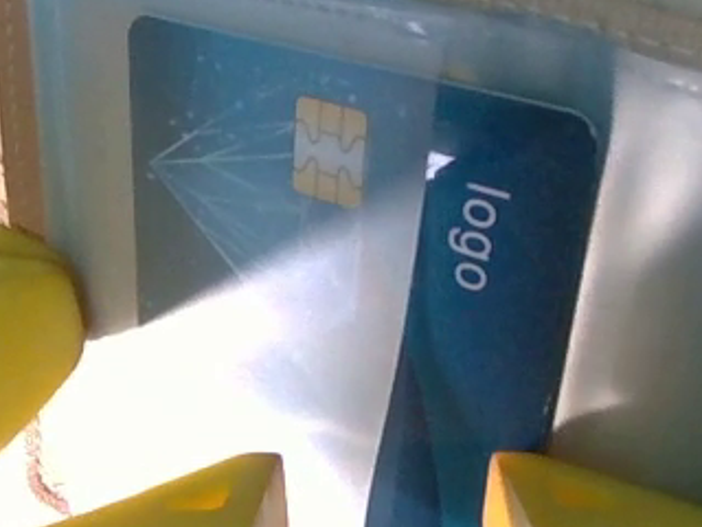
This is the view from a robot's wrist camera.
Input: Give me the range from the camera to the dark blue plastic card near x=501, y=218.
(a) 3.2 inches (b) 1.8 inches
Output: a
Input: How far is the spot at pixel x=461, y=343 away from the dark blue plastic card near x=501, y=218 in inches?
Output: 0.6 inches.
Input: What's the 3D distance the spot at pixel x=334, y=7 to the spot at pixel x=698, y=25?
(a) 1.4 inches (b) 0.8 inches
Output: a
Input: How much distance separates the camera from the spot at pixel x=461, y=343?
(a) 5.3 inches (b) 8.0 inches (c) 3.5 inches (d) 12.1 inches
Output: c
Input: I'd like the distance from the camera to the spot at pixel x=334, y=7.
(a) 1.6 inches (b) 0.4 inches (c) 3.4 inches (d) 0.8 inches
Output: c
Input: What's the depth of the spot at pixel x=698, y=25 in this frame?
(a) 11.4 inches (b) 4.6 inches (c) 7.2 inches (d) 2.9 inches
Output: d
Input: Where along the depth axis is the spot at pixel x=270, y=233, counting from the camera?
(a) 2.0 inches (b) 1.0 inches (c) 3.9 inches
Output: c
